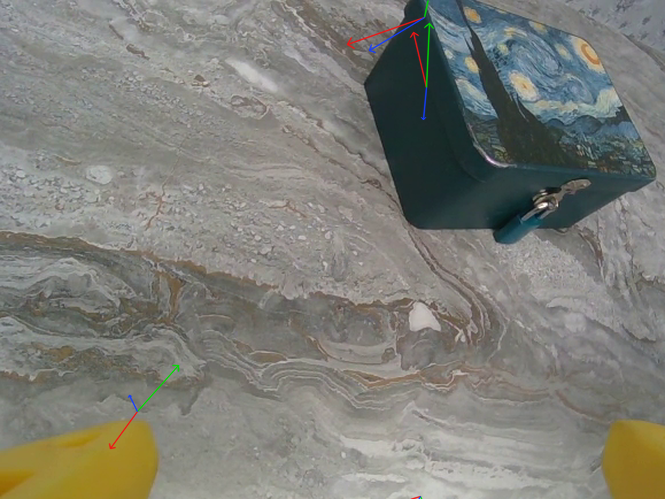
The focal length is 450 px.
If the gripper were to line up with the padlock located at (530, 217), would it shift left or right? right
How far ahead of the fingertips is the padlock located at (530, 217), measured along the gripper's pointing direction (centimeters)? 22.1 cm
